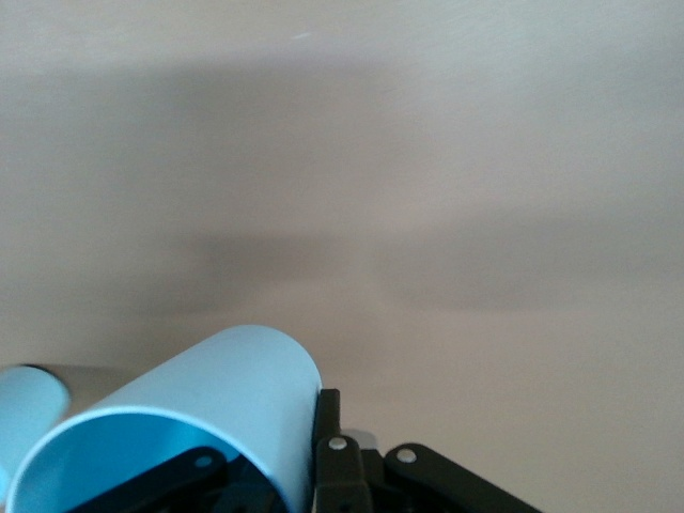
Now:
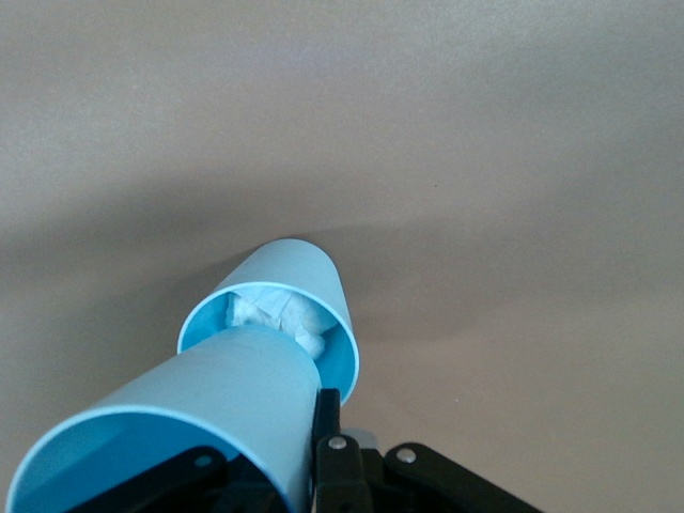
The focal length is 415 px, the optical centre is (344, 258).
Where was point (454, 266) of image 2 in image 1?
hidden
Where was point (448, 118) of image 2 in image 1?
[133, 325]
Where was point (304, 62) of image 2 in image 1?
[38, 274]
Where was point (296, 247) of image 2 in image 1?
[22, 376]
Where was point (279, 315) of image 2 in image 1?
out of view
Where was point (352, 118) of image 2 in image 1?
[70, 310]
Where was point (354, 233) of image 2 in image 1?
[73, 369]
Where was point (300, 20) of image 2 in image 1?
[36, 252]
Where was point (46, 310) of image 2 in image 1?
out of view
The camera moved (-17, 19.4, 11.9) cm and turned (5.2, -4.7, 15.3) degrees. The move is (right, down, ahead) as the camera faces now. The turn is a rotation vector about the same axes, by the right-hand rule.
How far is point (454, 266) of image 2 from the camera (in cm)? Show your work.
In image 1: hidden, so can't triangulate
Depth ~ 24.1 cm
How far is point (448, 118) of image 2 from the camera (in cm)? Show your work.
In image 1: (133, 325)
Lens distortion: small
Corrected for the turn = (133, 325) rotated by (-5.2, 4.7, -15.3) degrees = (199, 410)
Shift in y = 410 - 118 = 292 px
Pixels from centre = 410 - 258 = 152 px
Depth = (focal length * move down - pixels from centre * move ahead) / shift = (415 * 19.4 - 152 * 11.9) / 292 = (8051 - 1808.8) / 292 = 6242.2 / 292 = 21.4 cm
